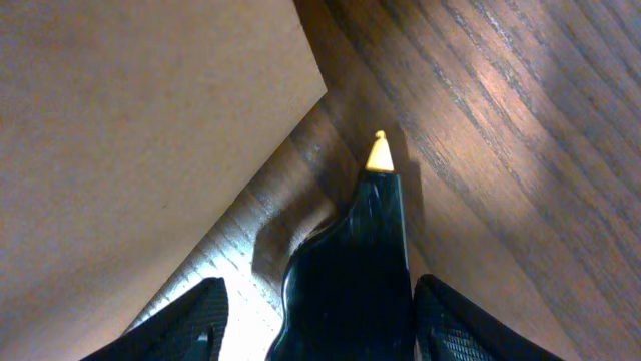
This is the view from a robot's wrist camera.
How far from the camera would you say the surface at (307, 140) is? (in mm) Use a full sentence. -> In camera coordinates, the surface at (307, 140) has a depth of 105mm.
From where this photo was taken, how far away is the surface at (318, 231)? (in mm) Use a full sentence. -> Relative to the camera, the surface at (318, 231) sits at a depth of 105mm.
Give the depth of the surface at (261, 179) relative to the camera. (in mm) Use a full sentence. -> The surface at (261, 179) lies at roughly 107mm from the camera.
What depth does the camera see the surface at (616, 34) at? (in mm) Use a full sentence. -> The distance from the camera to the surface at (616, 34) is 93mm.
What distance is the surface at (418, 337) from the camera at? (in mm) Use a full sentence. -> The camera is separated from the surface at (418, 337) by 90mm.
